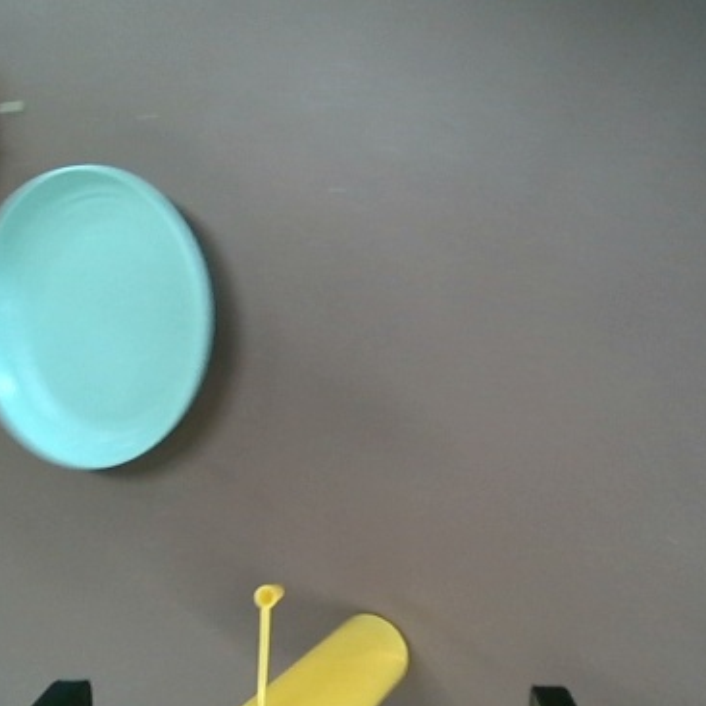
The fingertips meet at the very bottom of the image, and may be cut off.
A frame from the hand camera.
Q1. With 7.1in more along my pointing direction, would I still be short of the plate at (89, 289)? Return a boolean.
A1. true

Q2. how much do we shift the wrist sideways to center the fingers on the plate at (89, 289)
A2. 17.6cm left.

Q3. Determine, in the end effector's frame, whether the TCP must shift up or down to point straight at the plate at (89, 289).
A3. Up.

